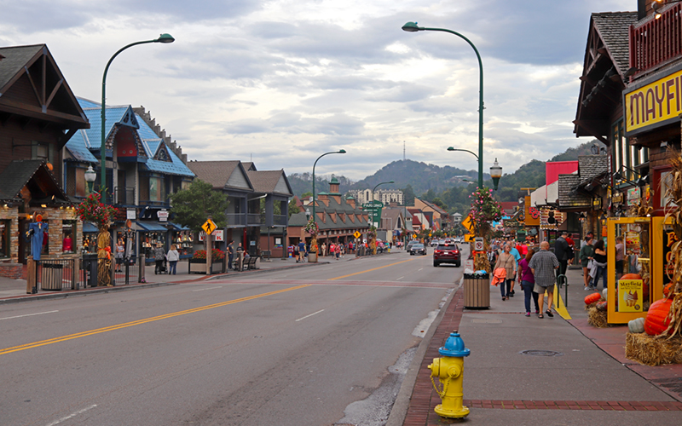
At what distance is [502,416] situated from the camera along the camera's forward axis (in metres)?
6.33

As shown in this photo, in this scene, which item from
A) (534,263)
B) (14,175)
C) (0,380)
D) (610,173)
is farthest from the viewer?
(14,175)

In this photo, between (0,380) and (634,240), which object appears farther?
(634,240)

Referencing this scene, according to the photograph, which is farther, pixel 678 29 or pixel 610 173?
pixel 610 173

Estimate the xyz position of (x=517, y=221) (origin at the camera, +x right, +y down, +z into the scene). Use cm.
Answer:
(1728, 79, 5866)

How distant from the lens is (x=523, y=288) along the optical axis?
14367 mm

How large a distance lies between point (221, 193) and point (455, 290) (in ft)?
66.8

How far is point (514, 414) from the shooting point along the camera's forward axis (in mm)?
6383

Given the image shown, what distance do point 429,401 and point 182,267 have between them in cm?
3412

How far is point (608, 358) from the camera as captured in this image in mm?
9227

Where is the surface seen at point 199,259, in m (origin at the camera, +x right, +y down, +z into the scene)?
(-7.54, 2.48, 32.09)

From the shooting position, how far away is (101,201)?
80.7ft

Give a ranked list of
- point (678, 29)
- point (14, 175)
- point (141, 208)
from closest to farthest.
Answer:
point (678, 29)
point (14, 175)
point (141, 208)

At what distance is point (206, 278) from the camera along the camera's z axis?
29.9m

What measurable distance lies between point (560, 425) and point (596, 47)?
16381 millimetres

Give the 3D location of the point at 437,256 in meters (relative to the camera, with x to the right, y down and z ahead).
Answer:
(6.71, 3.04, 41.62)

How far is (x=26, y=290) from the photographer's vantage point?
67.2 ft

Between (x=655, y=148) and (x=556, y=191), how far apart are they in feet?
61.4

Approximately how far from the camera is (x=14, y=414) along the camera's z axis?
6.44m

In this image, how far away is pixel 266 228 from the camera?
6159cm

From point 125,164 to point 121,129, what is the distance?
2.49m

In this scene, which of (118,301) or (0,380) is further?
(118,301)

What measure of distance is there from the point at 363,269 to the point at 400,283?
11.4m
